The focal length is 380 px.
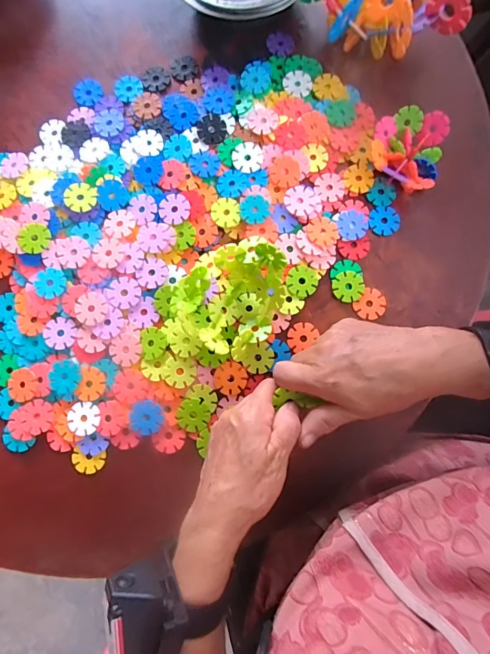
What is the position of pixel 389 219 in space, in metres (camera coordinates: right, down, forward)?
(0.150, -0.111, 0.390)

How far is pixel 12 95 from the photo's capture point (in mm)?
422

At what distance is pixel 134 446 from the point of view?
36.1 centimetres

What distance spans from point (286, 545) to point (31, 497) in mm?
249

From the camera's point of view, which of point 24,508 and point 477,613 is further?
point 24,508

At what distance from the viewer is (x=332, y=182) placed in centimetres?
39.5

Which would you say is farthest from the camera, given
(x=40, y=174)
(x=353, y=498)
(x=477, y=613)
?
(x=40, y=174)

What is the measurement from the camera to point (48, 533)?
35.3 centimetres

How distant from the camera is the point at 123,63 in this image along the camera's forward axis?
425mm

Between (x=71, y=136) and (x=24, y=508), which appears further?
(x=71, y=136)

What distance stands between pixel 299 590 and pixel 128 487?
0.18 meters

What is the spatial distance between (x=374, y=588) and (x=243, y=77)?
0.48 m

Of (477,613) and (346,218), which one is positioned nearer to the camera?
(477,613)

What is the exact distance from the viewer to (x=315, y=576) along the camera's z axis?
0.26 metres

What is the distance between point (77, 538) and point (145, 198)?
335mm

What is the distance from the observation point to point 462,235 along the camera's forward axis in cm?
38.8

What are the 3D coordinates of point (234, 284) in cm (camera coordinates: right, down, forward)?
(-1.0, -4.1, 36.4)

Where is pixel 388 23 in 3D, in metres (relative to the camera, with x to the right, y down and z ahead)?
(0.144, -0.304, 0.377)

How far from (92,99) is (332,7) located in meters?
0.27

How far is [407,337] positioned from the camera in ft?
0.94

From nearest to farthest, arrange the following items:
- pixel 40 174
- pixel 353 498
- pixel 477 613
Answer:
pixel 477 613 < pixel 353 498 < pixel 40 174

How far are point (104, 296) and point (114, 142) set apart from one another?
168 millimetres

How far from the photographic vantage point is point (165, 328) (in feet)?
1.20
